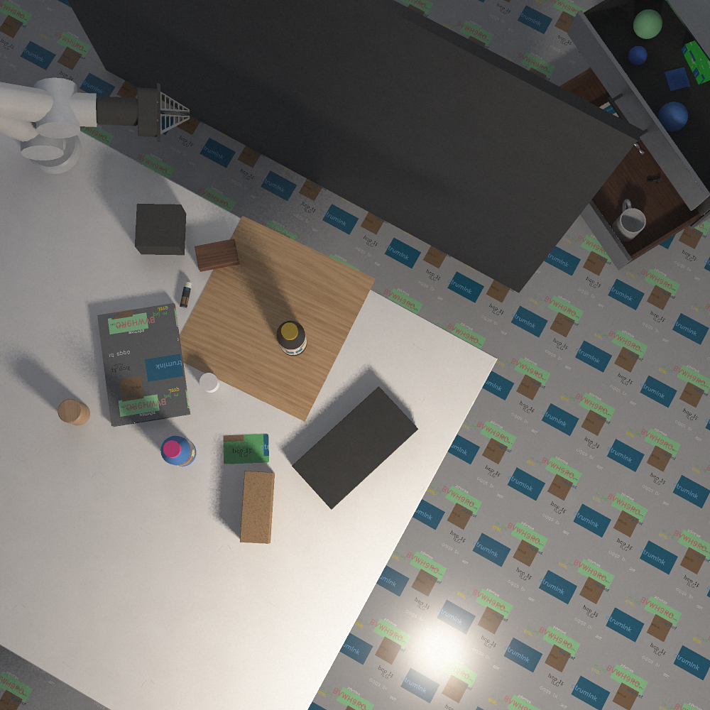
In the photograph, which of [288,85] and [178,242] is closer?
[178,242]

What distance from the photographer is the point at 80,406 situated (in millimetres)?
1848

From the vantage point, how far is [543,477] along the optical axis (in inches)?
105.52

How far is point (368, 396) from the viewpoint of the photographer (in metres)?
1.887

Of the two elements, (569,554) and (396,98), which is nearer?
(396,98)

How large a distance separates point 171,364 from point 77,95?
20.51 inches

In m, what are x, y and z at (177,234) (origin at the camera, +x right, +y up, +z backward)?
(-0.336, 0.228, -1.901)

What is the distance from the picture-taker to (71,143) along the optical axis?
1.955 m

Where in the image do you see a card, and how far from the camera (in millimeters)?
(246, 449), 1900 millimeters

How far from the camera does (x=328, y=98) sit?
7.080 feet

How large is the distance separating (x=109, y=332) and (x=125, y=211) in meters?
0.246

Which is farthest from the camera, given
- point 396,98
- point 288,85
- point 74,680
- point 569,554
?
point 569,554

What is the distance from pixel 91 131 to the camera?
282.2 cm

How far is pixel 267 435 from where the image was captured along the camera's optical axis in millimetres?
1904

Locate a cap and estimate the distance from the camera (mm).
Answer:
(209, 383), 1889 mm

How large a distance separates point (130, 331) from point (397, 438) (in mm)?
550

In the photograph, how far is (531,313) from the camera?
2749 mm

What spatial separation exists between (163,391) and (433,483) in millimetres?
1002

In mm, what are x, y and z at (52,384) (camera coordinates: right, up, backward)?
(-579, -56, -1917)
